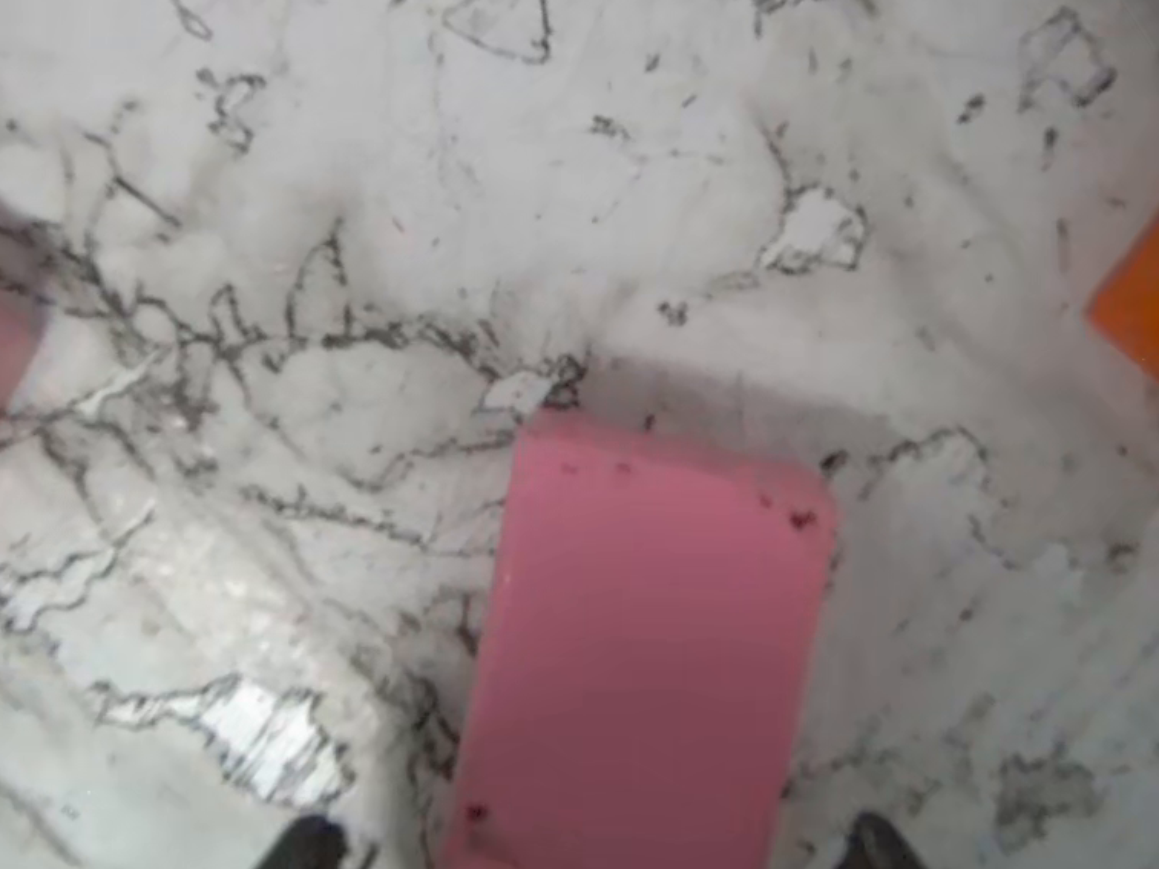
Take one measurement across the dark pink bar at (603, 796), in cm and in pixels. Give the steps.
Physical size ~ 2.8 cm
Opposite edges: (456, 766), (775, 831)
Size in pixels = sqrt((775 - 456)**2 + (831 - 766)**2) = 326 px
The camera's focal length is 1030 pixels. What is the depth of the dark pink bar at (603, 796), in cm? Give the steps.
Depth = focal length * physical size / size in pixels = 1030 * 2.8 / 326 = 8.8 cm
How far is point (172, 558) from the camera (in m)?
0.108
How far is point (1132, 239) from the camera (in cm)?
10.1
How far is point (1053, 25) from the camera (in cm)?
10.1
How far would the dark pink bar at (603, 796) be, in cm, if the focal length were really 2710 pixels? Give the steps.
Depth = focal length * physical size / size in pixels = 2710 * 2.8 / 326 = 23.3 cm
